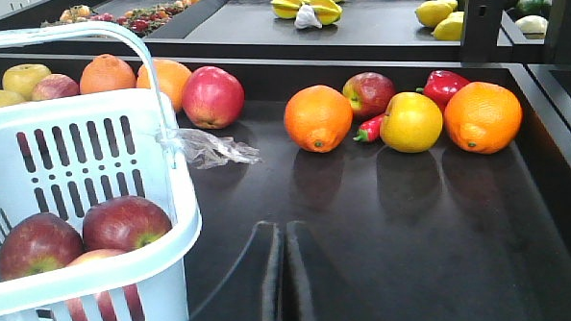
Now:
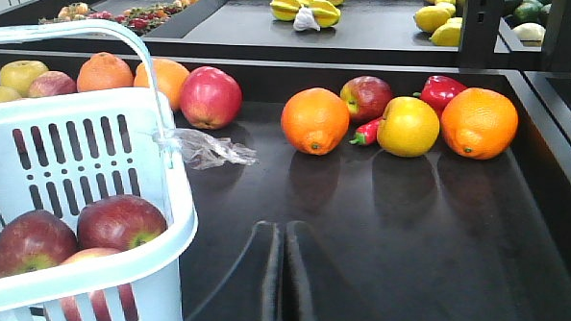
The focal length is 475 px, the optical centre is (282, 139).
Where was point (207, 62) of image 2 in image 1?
[209, 62]
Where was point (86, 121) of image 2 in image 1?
[89, 123]
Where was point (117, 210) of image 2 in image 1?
[122, 212]
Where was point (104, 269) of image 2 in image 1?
[109, 270]
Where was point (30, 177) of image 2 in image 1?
[35, 180]
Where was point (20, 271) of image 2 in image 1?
[27, 273]
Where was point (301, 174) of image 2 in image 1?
[305, 172]
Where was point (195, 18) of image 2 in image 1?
[196, 18]
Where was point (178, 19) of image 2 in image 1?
[179, 20]
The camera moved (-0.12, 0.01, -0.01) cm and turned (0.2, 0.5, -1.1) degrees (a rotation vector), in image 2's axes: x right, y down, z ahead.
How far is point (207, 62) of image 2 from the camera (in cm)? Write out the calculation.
Same point in image 1: (209, 62)
Lens distortion: small
Corrected for the turn = (209, 62) rotated by (-0.2, -0.5, 1.1) degrees = (206, 62)
Disparity in x = 206 - 207 = -1 px, too small to triangulate
Depth ≈ 83.7 cm
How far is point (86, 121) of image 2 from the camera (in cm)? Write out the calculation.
Same point in image 1: (89, 123)
Lens distortion: small
Corrected for the turn = (89, 123) rotated by (-0.2, -0.5, 1.1) degrees = (85, 121)
Disparity in x = 85 - 86 = -1 px, too small to triangulate
Depth ≈ 50.6 cm
